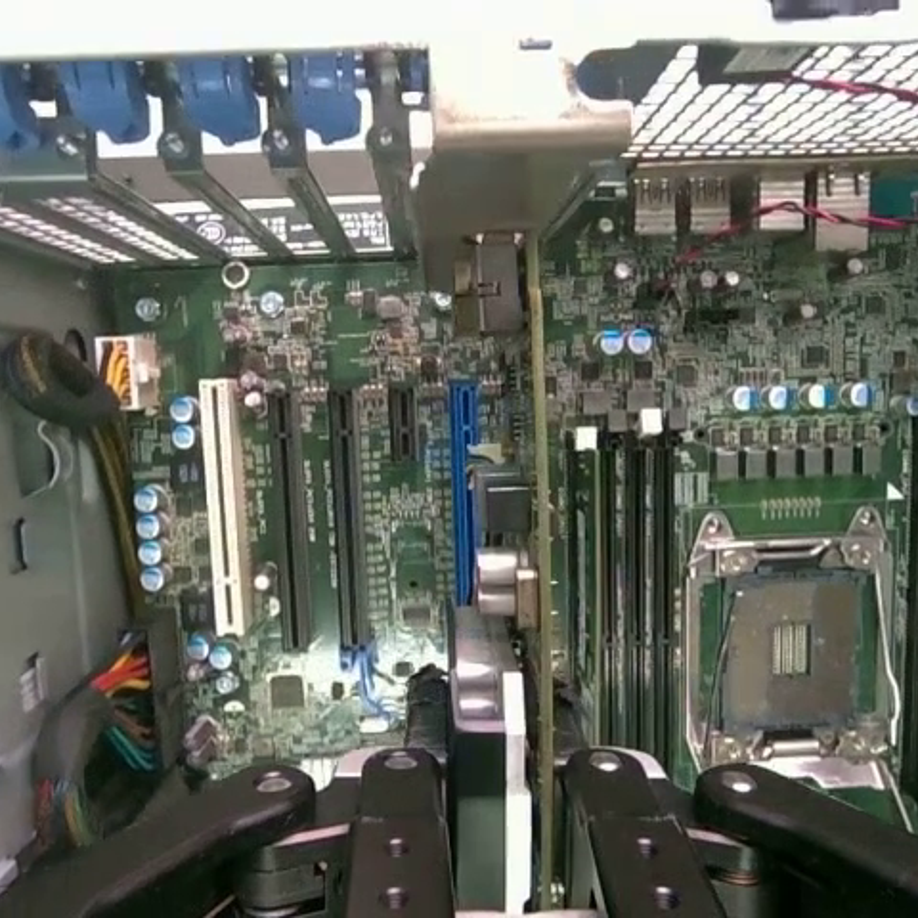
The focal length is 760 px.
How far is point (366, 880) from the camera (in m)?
0.076
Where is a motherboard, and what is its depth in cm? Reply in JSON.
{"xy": [792, 415], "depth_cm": 26.3}
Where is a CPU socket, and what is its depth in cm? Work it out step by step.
Pixel: (785, 622)
Edges: (681, 652), (890, 646)
Span in the image = √((890 − 681)² + (652 − 646)²) = 209 px
Real span ≈ 7.5 cm
Depth = focal length × real span / span in the image = 760 × 7.5 / 209 = 27.3 cm
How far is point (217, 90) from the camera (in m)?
0.131
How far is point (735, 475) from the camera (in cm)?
26.0
